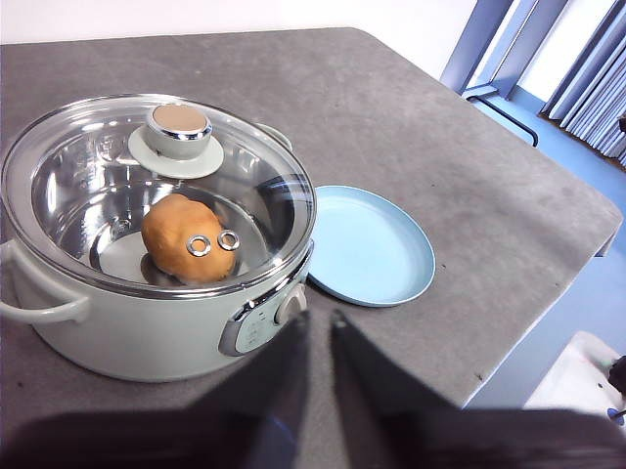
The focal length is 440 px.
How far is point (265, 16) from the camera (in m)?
0.987
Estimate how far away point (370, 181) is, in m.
0.694
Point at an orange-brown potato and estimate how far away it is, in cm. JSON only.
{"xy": [174, 233], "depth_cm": 37.9}
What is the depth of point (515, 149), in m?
0.926
